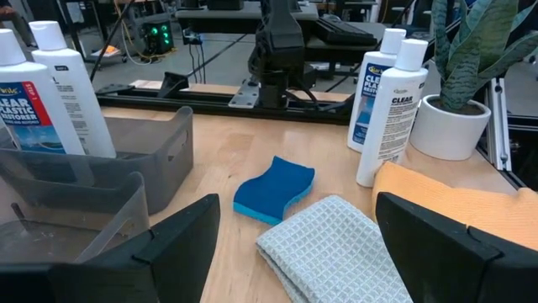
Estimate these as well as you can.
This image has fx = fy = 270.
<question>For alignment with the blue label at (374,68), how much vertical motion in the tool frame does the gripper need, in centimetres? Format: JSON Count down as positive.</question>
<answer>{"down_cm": -3.9}</answer>
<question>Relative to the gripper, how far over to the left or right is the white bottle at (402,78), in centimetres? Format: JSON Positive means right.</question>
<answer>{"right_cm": 12.8}</answer>
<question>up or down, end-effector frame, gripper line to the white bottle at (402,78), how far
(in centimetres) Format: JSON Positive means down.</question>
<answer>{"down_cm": -3.3}</answer>
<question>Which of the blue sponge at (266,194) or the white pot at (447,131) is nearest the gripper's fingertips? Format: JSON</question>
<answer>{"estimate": "blue sponge"}</answer>
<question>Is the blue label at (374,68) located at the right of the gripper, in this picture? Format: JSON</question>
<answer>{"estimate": true}</answer>
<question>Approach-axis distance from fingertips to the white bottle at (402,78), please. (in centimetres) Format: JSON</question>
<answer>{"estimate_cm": 20.0}</answer>
